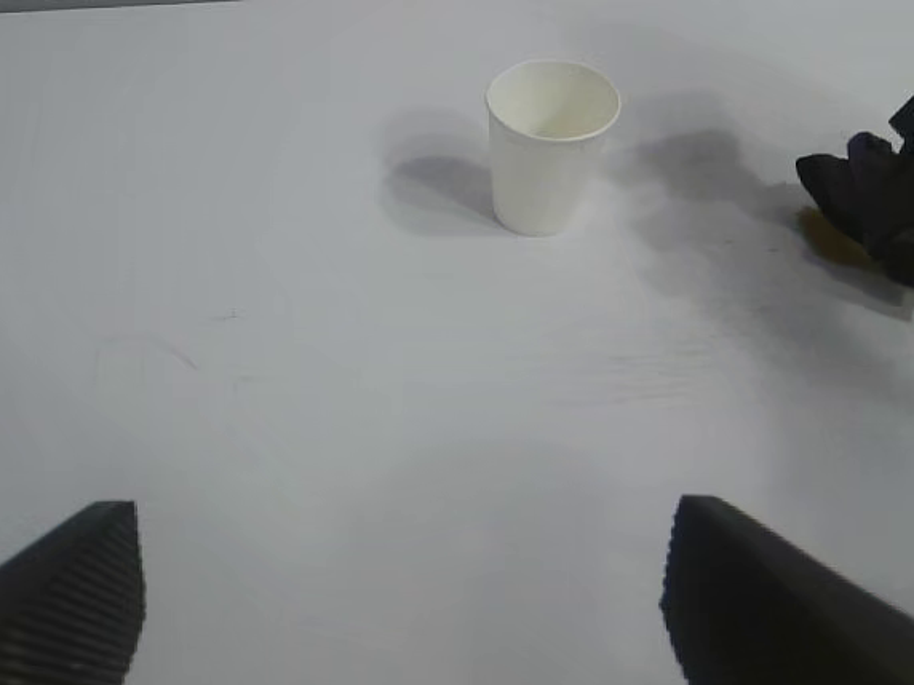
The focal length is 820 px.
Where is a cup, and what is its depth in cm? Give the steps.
Pixel: (553, 110)
Edges: (552, 61), (552, 233)
Size in the image = 233 − 61 = 172 px
True size ≈ 9.8 cm
Depth = focal length × true size / size in the image = 820 × 9.8 / 172 = 46.7 cm
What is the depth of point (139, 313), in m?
0.47
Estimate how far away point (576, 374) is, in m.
0.45
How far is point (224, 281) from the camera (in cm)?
48.7
